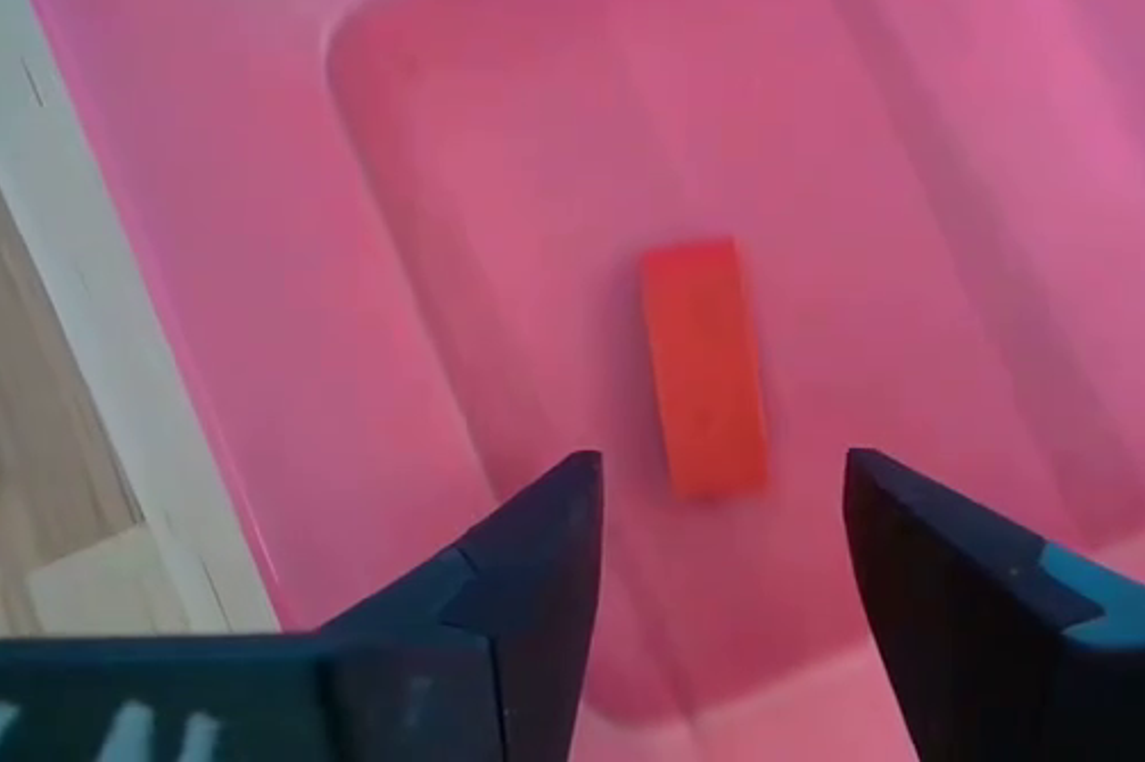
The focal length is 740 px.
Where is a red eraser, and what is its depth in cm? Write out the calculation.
Location: (697, 305)
Edges: (686, 243), (725, 495)
Size in pixels = sqrt((725 - 686)^2 + (495 - 243)^2) = 255 px
Physical size: about 5.1 cm
Depth = focal length * physical size / size in pixels = 740 * 5.1 / 255 = 14.8 cm
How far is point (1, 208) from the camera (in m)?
0.162
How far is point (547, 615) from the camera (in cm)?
7.2
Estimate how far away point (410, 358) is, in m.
0.160
